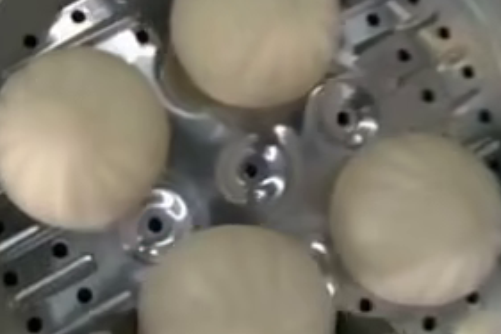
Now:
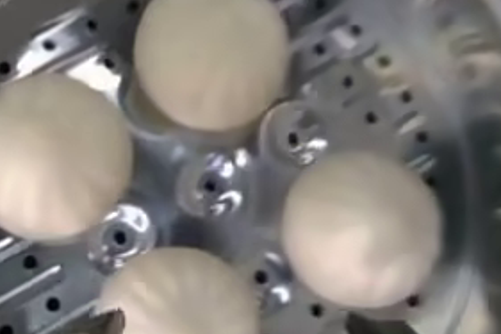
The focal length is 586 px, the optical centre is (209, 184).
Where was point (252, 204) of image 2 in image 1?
[296, 190]
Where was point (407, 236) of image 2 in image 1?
[469, 227]
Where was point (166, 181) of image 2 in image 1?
[205, 164]
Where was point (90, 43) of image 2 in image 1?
[122, 14]
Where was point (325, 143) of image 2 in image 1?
[377, 124]
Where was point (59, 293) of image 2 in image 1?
[91, 284]
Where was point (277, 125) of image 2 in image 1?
[325, 104]
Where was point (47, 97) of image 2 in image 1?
[76, 73]
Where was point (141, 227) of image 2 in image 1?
[178, 214]
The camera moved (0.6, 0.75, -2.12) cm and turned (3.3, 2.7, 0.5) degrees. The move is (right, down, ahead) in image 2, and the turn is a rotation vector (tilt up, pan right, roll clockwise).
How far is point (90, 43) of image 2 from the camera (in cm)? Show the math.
In image 1: (122, 14)
Lens distortion: small
With the camera's turn undone = (122, 14) rotated by (-3.3, -2.7, -0.5) degrees = (94, 50)
Disparity in y = 50 - 43 = 7 px, too small to triangulate
Estimated depth ≈ 30.1 cm
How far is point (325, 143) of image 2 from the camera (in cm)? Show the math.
In image 1: (377, 124)
Lens distortion: small
With the camera's turn undone = (377, 124) rotated by (-3.3, -2.7, -0.5) degrees = (346, 157)
Disparity in x = 346 - 325 = 21 px
Pixels from centre = 346 - 209 = 137 px
Depth = (focal length * move right - pixels from centre * move ahead) / disparity = (586 * 0.6 - 137 * (-2.12)) / 21 = (351.6 - (-290.44)) / 21 = 642.04 / 21 = 30.6 cm
